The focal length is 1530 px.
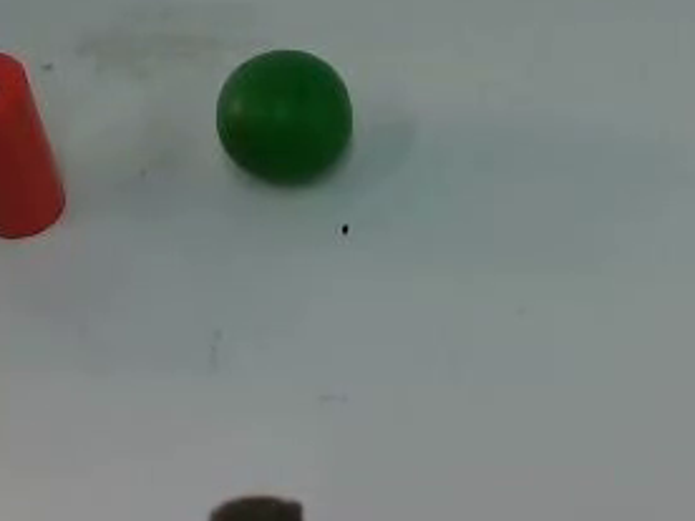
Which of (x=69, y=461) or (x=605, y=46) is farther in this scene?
(x=605, y=46)

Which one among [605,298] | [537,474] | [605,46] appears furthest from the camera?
[605,46]

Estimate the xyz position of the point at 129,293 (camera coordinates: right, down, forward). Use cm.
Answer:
(-6.9, 1.0, 48.8)

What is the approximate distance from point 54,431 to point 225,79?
0.417ft

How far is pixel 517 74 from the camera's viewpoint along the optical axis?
21.13 inches

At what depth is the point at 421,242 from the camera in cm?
49.4

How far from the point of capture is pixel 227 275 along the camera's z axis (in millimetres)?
490

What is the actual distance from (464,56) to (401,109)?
0.110 ft

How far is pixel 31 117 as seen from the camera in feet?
1.55

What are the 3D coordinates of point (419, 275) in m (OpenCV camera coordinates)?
(0.023, 0.005, 0.485)

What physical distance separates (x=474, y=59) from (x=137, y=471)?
19.4cm

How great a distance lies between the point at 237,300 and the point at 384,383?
2.20 inches

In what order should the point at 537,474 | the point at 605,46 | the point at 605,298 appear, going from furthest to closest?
the point at 605,46
the point at 605,298
the point at 537,474

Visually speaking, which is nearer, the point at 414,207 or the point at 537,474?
the point at 537,474

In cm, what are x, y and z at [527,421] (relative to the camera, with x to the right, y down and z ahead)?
(5.3, 4.7, 45.1)

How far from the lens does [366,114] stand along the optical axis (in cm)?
52.9

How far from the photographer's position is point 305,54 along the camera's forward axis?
0.50 metres

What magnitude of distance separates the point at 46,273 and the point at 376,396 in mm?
117

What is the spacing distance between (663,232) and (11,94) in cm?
20.9

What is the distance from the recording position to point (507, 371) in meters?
0.46

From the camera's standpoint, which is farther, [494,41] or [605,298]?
[494,41]

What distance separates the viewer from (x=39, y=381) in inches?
18.47

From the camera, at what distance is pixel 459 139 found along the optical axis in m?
0.52
